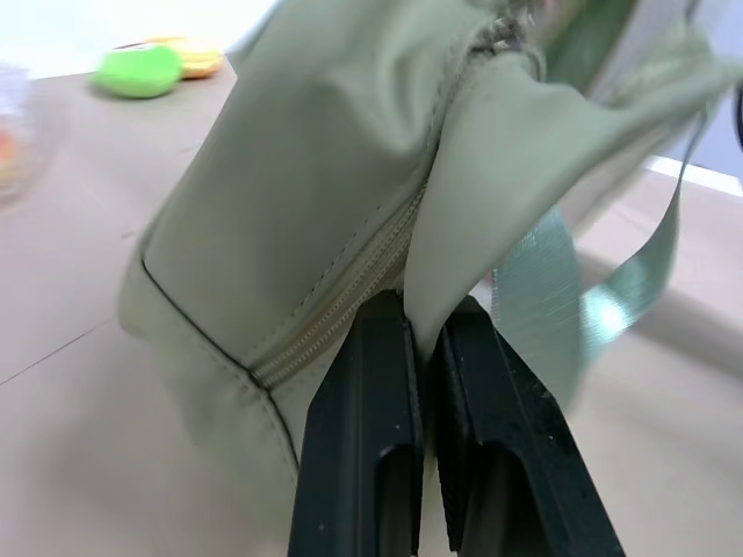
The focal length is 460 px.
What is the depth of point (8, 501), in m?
0.16
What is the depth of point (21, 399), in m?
0.20
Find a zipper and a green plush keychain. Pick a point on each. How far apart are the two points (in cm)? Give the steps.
Zipper: at (375, 272), depth: about 9.6 cm
Green plush keychain: at (143, 70), depth: about 47.9 cm
Offset across the image: about 32.8 cm
Depth offset = 47.9 - 9.6 = 38.3 cm
Distance = sqrt(offset across the image^2 + depth offset^2) = sqrt(32.8^2 + 38.3^2) = 50.4 cm
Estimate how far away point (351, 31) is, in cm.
9.7
